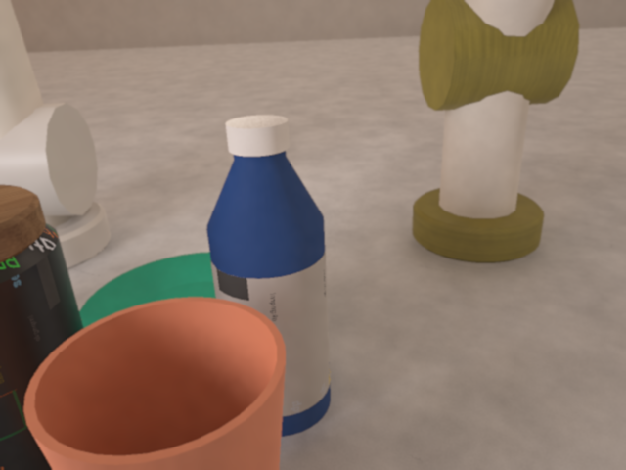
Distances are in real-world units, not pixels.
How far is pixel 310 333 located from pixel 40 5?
3603 mm

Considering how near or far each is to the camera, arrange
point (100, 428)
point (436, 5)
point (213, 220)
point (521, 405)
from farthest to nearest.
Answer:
1. point (436, 5)
2. point (521, 405)
3. point (213, 220)
4. point (100, 428)

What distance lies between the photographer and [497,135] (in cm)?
44.0

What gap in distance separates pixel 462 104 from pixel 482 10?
7.4 centimetres

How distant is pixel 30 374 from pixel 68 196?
30.1cm

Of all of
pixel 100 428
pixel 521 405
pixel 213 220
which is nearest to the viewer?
pixel 100 428

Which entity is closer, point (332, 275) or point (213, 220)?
point (213, 220)

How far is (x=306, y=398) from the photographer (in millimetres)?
286

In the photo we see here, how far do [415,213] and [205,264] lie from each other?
0.206 m

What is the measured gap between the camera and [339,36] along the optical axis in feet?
10.169

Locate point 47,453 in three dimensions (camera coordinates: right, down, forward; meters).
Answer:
(-0.077, 0.064, 0.149)

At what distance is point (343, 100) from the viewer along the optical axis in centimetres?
124.5

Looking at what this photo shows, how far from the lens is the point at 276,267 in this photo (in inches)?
9.72

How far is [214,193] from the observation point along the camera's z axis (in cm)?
67.2

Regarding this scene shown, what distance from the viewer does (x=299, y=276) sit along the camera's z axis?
10.01 inches

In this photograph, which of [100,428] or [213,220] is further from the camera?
[213,220]

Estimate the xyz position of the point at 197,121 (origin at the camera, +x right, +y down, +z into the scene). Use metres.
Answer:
(-0.246, -0.240, 1.090)

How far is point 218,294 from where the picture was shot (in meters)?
0.269

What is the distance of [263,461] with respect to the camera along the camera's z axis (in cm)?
17.1

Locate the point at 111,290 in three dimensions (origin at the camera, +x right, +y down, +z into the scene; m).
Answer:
(-0.167, 0.046, 0.425)

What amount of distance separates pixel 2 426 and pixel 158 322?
7.7 centimetres

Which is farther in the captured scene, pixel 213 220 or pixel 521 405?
pixel 521 405

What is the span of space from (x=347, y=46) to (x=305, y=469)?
2608mm
